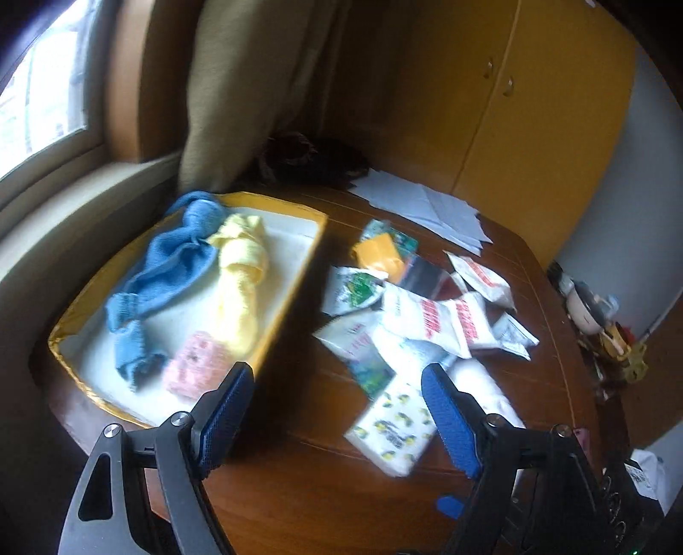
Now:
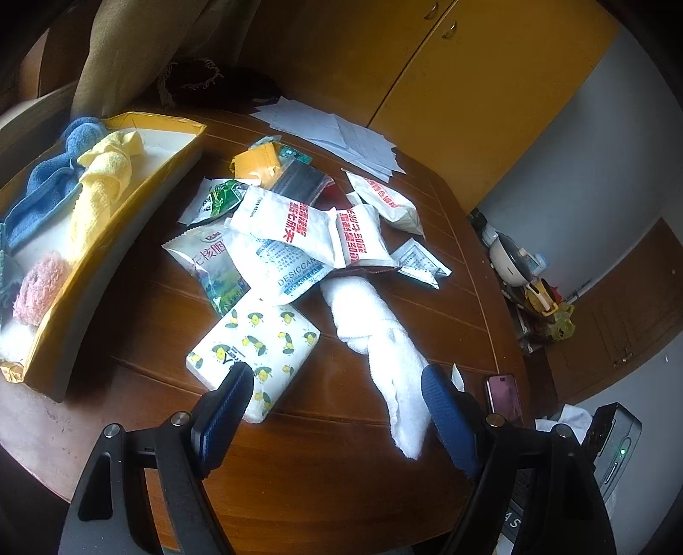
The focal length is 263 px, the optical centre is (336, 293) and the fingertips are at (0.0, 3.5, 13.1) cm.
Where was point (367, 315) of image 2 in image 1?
[481, 391]
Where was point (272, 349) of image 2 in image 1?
[416, 422]
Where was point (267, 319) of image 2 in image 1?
[412, 399]
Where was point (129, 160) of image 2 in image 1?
[264, 248]
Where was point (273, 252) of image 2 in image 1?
[414, 345]
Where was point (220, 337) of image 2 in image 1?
[379, 415]
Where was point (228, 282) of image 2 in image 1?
[376, 369]
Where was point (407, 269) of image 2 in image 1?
[505, 344]
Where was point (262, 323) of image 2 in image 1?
[408, 402]
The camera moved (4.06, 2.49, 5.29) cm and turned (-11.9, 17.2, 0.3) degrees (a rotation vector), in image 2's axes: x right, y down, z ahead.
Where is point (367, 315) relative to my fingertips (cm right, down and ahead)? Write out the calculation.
Same point in image 1: (481, 391)
Lens distortion: too large to triangulate
Estimated depth ≈ 18.0 cm
Right of the camera = (x − centre x) × depth ÷ focal length = (367 − 336) × 18.0 ÷ 263 = 2.1 cm
Down from the camera = (y − centre y) × depth ÷ focal length = (315 − 293) × 18.0 ÷ 263 = 1.5 cm
Offset = (right, down, depth) − fingertips = (2.1, 1.5, 18.0) − (0.0, 3.5, 13.1) = (2.1, -2.0, 4.9) cm
If I closed now, would that point be between the fingertips? no
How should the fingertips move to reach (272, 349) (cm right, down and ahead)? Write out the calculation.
Same point in image 1: (416, 422)
Lens distortion: too large to triangulate
Estimated depth ≈ 14.8 cm
Right of the camera ≈ -3.8 cm
Down from the camera ≈ 3.3 cm
Offset = (right, down, depth) − fingertips = (-3.8, 3.3, 14.8) − (0.0, 3.5, 13.1) = (-3.8, -0.2, 1.7) cm
If I closed now, would that point be between the fingertips? no
